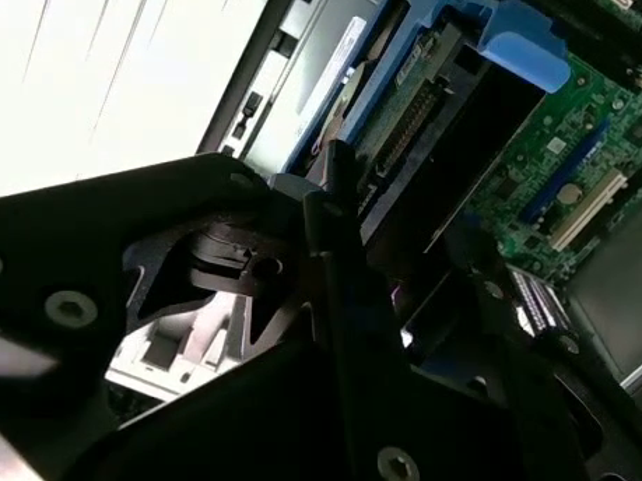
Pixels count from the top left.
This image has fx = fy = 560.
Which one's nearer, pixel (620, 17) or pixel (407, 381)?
Pixel (407, 381), I think.
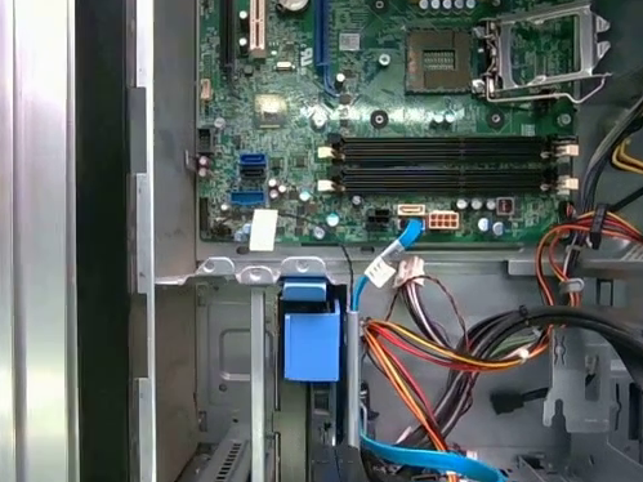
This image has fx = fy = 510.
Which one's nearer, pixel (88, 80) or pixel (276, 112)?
Pixel (88, 80), I think.
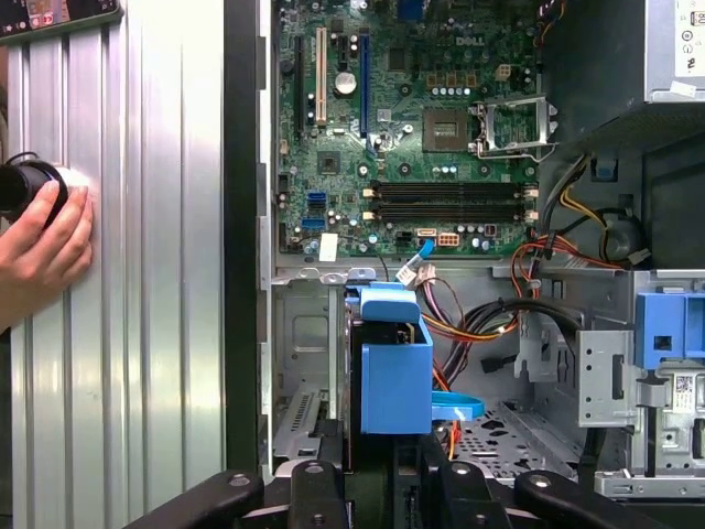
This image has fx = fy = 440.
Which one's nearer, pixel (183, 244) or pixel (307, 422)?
Pixel (307, 422), I think.
